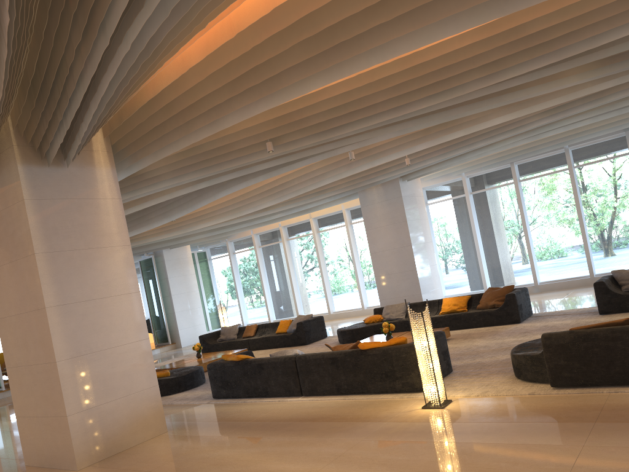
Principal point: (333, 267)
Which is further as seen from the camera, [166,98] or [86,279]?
[86,279]

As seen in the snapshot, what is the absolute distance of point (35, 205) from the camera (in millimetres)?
6250

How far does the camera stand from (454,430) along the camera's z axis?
500 centimetres

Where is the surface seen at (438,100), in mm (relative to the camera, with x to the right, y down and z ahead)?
(1356, -2144, 6999)

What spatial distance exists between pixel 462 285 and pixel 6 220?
12.1m

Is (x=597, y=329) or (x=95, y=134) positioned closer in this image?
(x=597, y=329)

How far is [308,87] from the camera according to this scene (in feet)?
18.4

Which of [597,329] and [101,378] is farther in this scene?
[101,378]

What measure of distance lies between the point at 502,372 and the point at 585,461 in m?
2.91

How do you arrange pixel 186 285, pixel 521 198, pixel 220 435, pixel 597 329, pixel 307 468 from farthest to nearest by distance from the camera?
pixel 186 285
pixel 521 198
pixel 220 435
pixel 597 329
pixel 307 468

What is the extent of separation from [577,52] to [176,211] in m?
8.75

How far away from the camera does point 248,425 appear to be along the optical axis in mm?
6645

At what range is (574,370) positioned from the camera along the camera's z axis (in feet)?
17.8

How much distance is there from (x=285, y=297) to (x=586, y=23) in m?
15.1

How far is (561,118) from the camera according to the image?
9.70m

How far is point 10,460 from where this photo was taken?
7335mm

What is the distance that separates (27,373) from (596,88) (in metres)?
8.72

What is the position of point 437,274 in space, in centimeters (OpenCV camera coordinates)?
(277, 19, 1457)

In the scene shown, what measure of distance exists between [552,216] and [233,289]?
39.7 feet

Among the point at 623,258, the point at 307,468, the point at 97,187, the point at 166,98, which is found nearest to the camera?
the point at 307,468

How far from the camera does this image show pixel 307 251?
18.9 m

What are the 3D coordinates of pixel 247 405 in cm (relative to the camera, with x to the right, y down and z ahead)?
(-122, 197, 779)

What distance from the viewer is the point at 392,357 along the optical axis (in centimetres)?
664
